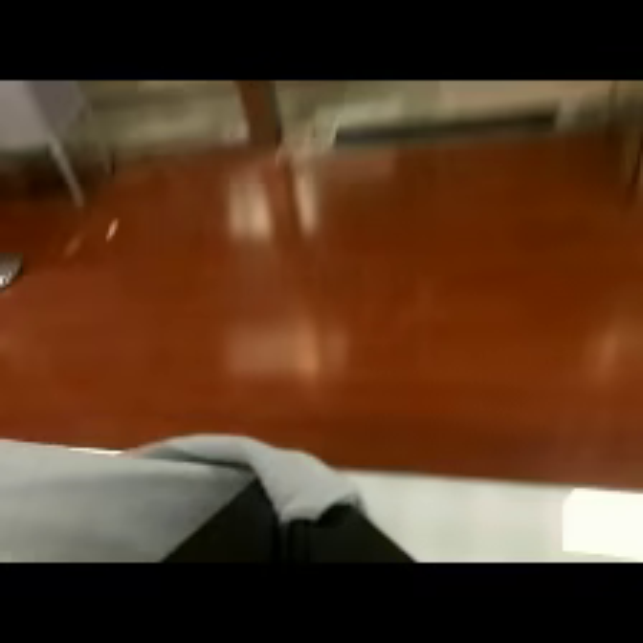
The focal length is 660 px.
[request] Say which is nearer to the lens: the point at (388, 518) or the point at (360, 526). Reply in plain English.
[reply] Of the point at (388, 518) and the point at (360, 526), nearest the camera position is the point at (360, 526).
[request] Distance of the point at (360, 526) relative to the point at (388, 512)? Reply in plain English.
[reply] Between the point at (388, 512) and the point at (360, 526), the distance is 0.676 metres.
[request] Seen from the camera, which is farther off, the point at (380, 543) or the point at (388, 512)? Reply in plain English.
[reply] Of the point at (380, 543) and the point at (388, 512), the camera is farther from the point at (388, 512).
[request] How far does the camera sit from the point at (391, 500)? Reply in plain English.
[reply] The image puts the point at (391, 500) at a depth of 0.803 metres.
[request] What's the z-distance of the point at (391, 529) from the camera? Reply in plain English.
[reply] Looking through the camera, the point at (391, 529) is about 0.780 metres away.
